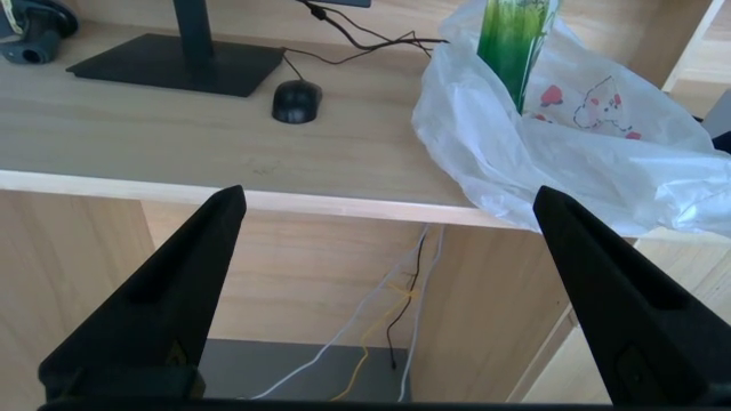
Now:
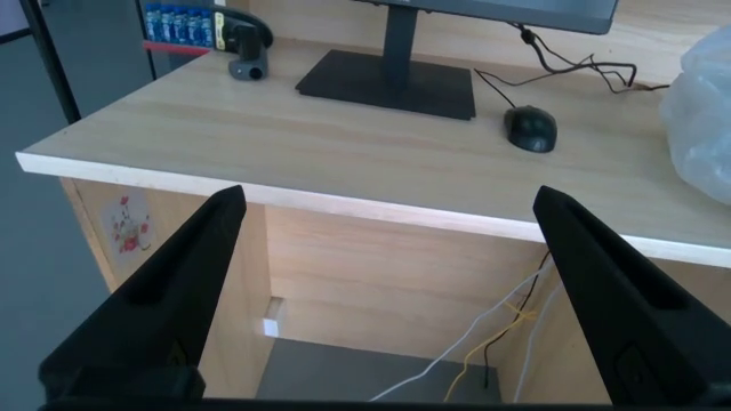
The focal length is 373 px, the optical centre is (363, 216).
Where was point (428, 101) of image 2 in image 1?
[216, 79]
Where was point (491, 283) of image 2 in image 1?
[381, 266]
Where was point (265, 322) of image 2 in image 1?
hidden
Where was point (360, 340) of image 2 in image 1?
[268, 332]
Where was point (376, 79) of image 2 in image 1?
[175, 61]
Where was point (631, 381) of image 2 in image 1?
on the gripper
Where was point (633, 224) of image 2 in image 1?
[336, 184]
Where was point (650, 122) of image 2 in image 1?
hidden
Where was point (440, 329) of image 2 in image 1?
[342, 315]
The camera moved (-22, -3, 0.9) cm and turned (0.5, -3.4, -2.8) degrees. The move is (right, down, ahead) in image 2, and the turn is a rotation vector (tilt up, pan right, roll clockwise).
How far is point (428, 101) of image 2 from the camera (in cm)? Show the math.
In image 1: (216, 79)
Lens distortion: small
Corrected for the turn = (216, 79) rotated by (-0.5, 3.4, 2.8) degrees = (248, 79)
Disparity in x = 248 - 428 = -180 px
Pixels from centre = 248 - 363 = -115 px
Depth = (focal length × move right - pixels from centre × move ahead) / disparity = (373 × (-22) - (-115) × 0.9) / (-180) = (-8206 - (-103.5)) / (-180) = -8102.5 / (-180) = 45.0 cm
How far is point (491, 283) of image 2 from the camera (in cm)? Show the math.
In image 1: (381, 266)
Lens distortion: small
Corrected for the turn = (381, 266) rotated by (-0.5, 3.4, 2.8) degrees = (401, 271)
Disparity in x = 401 - 491 = -90 px
Pixels from centre = 401 - 363 = 38 px
Depth = (focal length × move right - pixels from centre × move ahead) / disparity = (373 × (-22) - 38 × 0.9) / (-90) = (-8206 - 34.2) / (-90) = -8240.2 / (-90) = 91.6 cm
